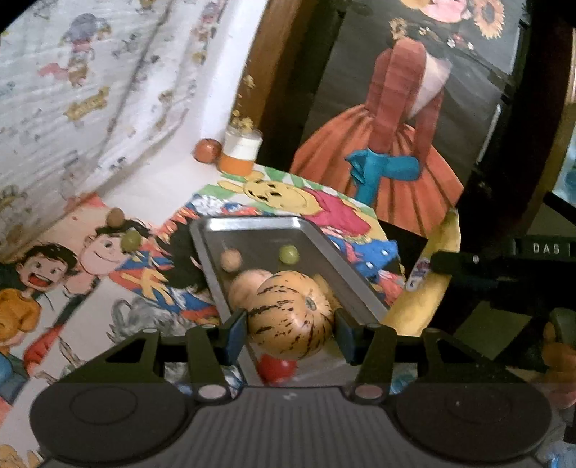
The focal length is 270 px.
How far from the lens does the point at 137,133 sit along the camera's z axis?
34.1cm

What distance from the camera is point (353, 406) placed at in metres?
0.053

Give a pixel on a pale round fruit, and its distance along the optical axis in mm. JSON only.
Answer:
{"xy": [244, 288], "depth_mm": 237}

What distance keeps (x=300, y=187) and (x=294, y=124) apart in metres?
0.307

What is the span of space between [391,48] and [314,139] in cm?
41.3

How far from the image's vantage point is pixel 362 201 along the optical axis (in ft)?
2.921

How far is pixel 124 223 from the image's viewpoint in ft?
1.039

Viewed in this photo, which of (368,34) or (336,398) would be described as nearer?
(336,398)

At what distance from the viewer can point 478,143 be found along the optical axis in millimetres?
707

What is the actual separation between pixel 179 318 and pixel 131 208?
22.0 centimetres

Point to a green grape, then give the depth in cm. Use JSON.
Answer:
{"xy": [130, 239], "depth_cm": 27.5}

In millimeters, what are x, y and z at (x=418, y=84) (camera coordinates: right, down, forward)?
(408, -524, 659)

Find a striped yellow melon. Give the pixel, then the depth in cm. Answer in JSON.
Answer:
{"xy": [289, 315], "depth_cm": 12.2}

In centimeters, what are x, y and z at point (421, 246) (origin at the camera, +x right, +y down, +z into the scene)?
(50.2, -1.0, 94.0)

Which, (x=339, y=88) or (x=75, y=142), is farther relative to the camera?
(x=339, y=88)

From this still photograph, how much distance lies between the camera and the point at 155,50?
0.285 meters

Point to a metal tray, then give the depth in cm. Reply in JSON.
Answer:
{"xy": [251, 224], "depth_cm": 40.7}

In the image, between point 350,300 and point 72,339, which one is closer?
point 72,339

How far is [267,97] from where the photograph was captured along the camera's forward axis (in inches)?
22.88

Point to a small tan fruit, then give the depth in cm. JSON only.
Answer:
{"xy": [230, 259], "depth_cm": 30.1}

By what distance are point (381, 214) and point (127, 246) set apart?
0.821 meters

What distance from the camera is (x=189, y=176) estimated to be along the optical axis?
509 mm

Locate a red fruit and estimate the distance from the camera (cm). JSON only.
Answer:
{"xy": [207, 150], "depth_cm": 57.5}
